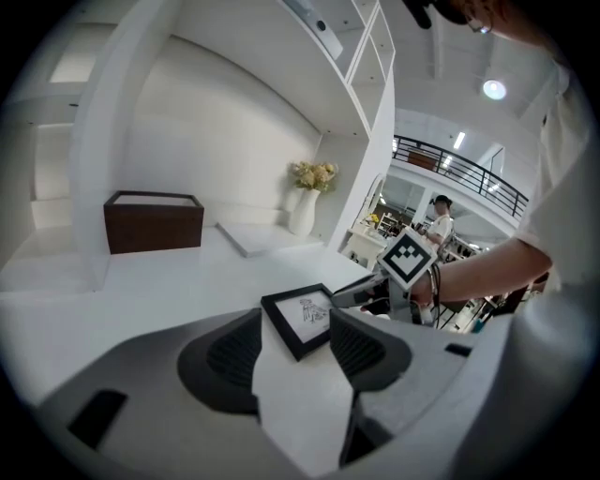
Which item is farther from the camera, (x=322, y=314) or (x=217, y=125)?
(x=217, y=125)

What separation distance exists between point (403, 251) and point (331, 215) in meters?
0.463

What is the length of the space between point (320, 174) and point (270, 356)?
1.774 feet

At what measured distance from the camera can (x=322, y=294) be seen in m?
0.286

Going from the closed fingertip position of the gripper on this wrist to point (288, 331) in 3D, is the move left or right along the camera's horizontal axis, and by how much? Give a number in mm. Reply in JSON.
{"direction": "left", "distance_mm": 24}

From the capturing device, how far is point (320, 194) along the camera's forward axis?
0.641 m

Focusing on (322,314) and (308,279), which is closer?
(322,314)

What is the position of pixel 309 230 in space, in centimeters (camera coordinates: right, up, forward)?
(4.4, 4.1, 60.7)

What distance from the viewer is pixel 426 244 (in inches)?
6.30

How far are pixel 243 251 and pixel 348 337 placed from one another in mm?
320

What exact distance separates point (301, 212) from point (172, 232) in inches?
17.50

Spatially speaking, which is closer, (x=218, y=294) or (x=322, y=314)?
(x=218, y=294)

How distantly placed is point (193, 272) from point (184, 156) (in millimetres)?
307

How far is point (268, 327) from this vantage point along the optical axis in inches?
7.31

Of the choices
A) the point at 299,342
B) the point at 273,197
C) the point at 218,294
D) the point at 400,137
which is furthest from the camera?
the point at 400,137

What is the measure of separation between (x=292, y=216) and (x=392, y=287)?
47.8cm

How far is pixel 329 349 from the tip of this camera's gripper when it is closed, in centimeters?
13.8

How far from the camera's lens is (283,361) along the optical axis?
14.5 cm

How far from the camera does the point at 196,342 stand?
4.4cm

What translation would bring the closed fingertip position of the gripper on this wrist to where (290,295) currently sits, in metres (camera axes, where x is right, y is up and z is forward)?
(-0.025, -0.049, 0.137)

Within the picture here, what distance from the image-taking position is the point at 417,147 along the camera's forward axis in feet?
10.050

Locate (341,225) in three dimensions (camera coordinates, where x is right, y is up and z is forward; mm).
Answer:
(202, 69, 663)

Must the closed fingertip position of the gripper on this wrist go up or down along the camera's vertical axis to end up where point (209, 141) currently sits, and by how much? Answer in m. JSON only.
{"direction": "up", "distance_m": 0.329}

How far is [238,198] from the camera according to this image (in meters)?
0.466

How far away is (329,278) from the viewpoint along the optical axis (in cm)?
37.9

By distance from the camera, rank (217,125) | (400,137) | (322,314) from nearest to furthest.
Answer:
(322,314)
(217,125)
(400,137)

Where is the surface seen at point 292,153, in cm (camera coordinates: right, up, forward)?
(-3.2, 36.6, 54.4)
